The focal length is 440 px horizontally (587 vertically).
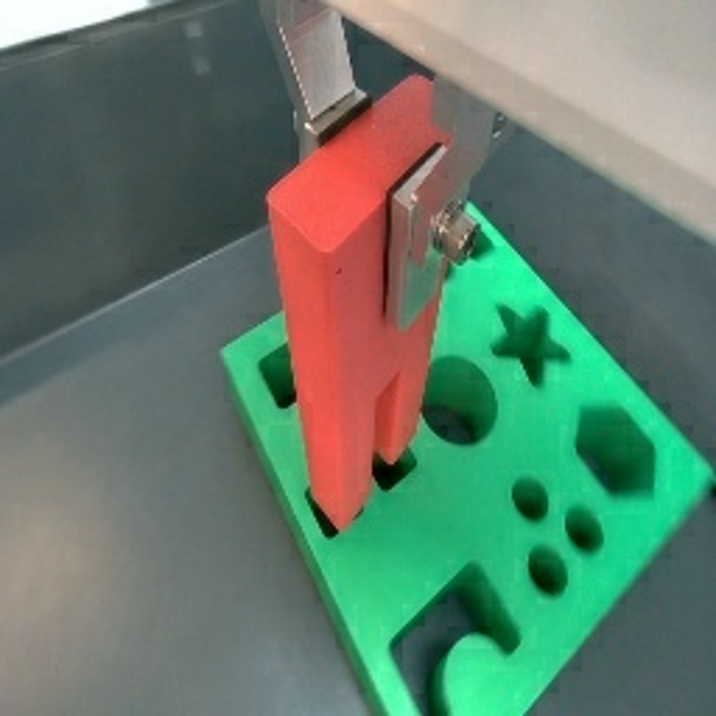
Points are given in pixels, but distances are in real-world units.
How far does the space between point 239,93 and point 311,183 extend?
0.289 m

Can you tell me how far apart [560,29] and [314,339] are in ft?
0.280

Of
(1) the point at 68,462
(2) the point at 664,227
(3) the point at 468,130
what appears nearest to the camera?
(3) the point at 468,130

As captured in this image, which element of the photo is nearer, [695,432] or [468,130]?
[468,130]

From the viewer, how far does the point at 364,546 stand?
0.242m

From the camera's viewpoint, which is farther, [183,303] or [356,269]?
[183,303]

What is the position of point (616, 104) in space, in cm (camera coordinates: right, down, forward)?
(3.9, -2.8, 6.4)

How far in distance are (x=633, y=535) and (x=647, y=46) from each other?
0.254 m

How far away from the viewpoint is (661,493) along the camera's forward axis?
0.263 metres

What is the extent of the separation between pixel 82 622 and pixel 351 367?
0.772 feet

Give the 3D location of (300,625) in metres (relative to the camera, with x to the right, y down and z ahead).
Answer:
(-0.030, 0.124, 0.268)

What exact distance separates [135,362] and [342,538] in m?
0.211

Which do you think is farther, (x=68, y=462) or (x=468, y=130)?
(x=68, y=462)

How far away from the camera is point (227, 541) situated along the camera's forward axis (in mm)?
289

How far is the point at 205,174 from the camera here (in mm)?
373

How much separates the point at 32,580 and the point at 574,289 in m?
0.439

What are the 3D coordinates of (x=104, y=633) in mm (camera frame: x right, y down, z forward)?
(-148, 125, 261)

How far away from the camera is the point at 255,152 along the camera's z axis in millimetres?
389

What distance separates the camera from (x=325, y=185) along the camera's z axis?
0.113 meters

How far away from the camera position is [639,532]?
252mm

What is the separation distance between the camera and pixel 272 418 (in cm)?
27.5

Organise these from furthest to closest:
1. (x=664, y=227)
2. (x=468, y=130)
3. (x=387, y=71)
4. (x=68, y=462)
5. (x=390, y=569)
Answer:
(x=387, y=71) → (x=664, y=227) → (x=68, y=462) → (x=390, y=569) → (x=468, y=130)

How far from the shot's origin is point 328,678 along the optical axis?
256mm
